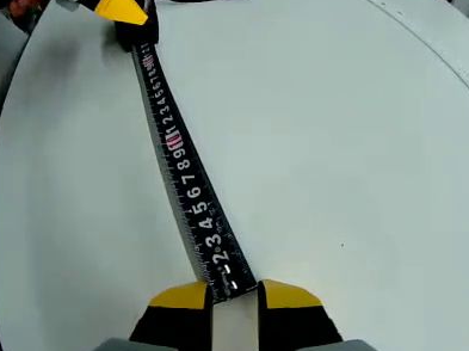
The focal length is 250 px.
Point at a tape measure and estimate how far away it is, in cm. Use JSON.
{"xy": [217, 259], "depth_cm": 11.9}
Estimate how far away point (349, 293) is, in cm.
12.1
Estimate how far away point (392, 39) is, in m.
0.261
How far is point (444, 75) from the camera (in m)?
0.235
